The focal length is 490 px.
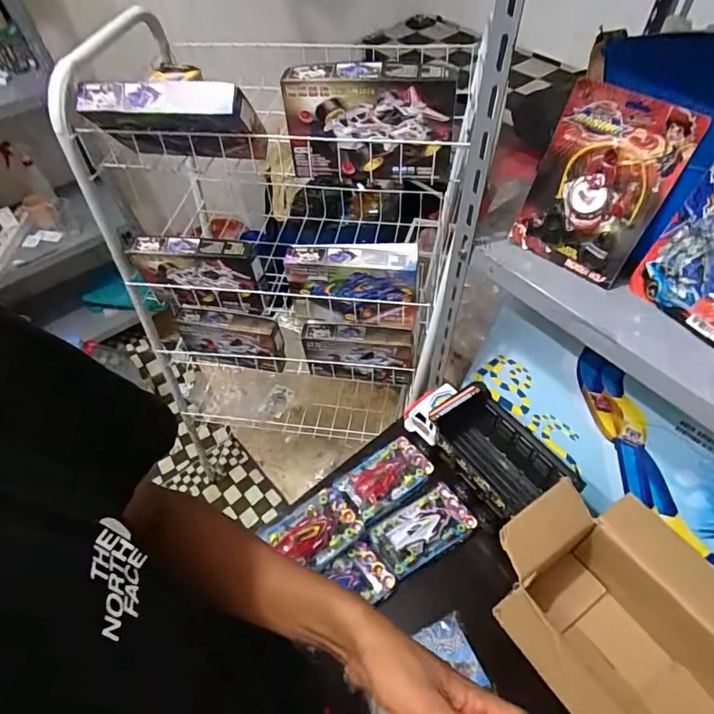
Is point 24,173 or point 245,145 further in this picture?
point 24,173

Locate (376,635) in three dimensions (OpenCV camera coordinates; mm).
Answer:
(15, 214, 376)

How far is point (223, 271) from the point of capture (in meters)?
0.913

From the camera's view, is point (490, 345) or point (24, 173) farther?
point (24, 173)

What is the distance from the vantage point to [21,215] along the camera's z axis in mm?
1643

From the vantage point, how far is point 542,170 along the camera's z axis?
65.5 cm

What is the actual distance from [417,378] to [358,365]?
132 mm

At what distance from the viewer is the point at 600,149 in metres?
0.588

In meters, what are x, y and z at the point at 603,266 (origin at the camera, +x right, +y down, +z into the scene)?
(0.314, -0.115, 0.622)

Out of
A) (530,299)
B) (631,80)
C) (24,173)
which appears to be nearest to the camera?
(631,80)

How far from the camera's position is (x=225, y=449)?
183.4 cm

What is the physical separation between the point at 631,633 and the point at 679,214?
617 millimetres

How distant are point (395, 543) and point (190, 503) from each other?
446mm

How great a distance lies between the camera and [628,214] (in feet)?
1.940

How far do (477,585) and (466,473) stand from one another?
7.48 inches

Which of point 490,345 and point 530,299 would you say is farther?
point 490,345

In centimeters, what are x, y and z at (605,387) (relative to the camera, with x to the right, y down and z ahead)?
(43.2, 5.2, 85.0)

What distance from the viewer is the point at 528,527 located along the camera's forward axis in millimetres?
688

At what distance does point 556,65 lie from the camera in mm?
1898

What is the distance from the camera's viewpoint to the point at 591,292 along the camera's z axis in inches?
25.60

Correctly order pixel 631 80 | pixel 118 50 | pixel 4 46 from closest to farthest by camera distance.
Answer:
pixel 631 80, pixel 118 50, pixel 4 46

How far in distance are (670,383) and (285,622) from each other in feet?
1.647

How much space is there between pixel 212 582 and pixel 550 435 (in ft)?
2.326
